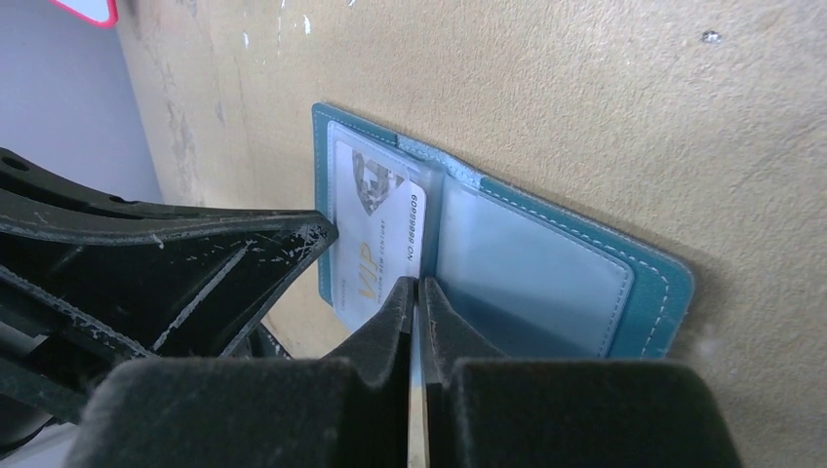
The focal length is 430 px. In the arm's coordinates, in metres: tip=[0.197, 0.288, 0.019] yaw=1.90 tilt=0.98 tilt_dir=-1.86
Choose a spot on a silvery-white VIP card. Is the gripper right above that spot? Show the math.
Silvery-white VIP card: at (377, 197)
Going straight down, the gripper lands at: (440, 274)
Gap right in the picture ~ -0.021 m
Gap up in the picture ~ 0.027 m
Picture right, in the arm's axes = (cos(yaw), sin(yaw)) = (cos(1.90), sin(1.90)) = (-0.323, 0.946)
Picture up, in the arm's axes = (-sin(yaw), cos(yaw)) = (-0.946, -0.323)
Move = gap right * picture right + gap up * picture up = -0.021 * (-0.323, 0.946) + 0.027 * (-0.946, -0.323) = (-0.019, -0.029) m
Goal = tip + move = (0.197, 0.288) + (-0.019, -0.029) = (0.178, 0.259) m
Distance to move = sqrt((-0.019)**2 + (-0.029)**2) = 0.035 m
Lined up (within 0.02 m)? 0.035 >= 0.02, so no
